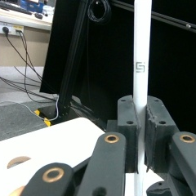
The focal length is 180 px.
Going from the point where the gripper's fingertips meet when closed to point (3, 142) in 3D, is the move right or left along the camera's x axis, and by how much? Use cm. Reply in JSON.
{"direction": "left", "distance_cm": 23.9}

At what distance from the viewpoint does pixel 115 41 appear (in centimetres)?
124.4

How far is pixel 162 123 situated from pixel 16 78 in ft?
7.411

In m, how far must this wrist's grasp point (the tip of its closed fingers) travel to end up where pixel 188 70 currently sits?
0.994

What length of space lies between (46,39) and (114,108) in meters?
0.859

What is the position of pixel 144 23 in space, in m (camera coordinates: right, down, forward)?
(0.023, -0.037, 0.084)

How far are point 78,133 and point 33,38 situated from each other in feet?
4.170

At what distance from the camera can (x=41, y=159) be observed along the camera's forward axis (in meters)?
0.390

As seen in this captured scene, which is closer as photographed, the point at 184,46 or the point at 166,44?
the point at 184,46

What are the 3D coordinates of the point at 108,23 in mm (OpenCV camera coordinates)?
(75, -528, 1252)

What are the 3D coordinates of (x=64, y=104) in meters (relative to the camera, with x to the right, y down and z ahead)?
(-0.284, 0.061, 1.617)

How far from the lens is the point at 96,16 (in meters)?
1.260

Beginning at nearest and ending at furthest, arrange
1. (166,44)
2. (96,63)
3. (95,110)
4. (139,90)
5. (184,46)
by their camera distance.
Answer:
(139,90) < (184,46) < (166,44) < (96,63) < (95,110)

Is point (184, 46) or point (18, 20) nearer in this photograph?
point (184, 46)

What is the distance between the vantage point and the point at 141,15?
0.274 ft

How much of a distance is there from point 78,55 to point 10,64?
58.3cm

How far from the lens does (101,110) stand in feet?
4.793

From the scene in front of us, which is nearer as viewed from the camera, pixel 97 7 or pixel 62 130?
pixel 62 130

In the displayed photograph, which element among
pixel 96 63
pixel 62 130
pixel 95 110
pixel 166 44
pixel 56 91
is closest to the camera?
pixel 62 130

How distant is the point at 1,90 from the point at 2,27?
2.301ft

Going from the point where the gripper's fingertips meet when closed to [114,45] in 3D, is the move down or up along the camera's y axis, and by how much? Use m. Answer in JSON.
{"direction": "up", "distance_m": 0.383}

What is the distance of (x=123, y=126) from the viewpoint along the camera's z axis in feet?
0.258

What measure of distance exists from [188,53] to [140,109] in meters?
1.012

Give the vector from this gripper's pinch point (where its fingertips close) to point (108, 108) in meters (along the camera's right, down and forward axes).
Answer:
(0.059, 0.073, 1.296)

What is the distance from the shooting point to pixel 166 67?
3.416 feet

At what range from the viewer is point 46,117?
1.635 metres

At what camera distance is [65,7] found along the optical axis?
1274 mm
